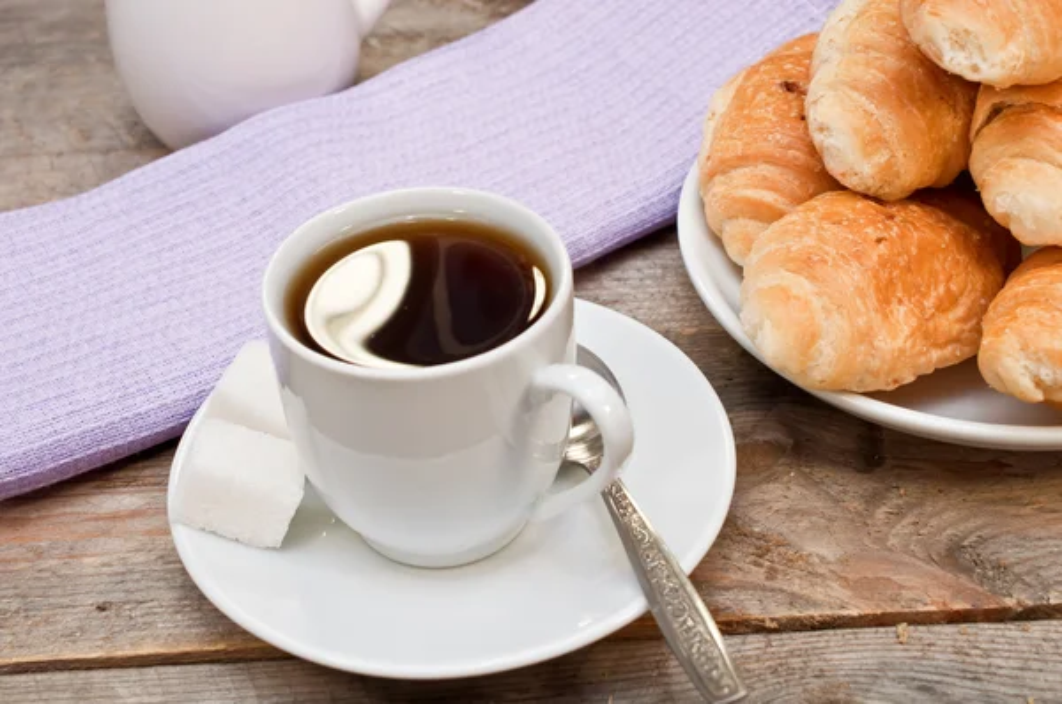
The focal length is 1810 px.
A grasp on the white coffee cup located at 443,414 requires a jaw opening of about 2.9 inches.
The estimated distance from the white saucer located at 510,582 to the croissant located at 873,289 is 5.2 inches.
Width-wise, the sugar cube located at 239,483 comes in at 1.1 inches.
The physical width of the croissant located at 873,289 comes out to 2.2 inches.
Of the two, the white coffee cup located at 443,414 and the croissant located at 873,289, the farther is the croissant.
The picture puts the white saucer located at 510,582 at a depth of 17.9 inches.
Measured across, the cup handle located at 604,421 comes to 1.0 inches.
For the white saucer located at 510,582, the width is 5.0 inches.
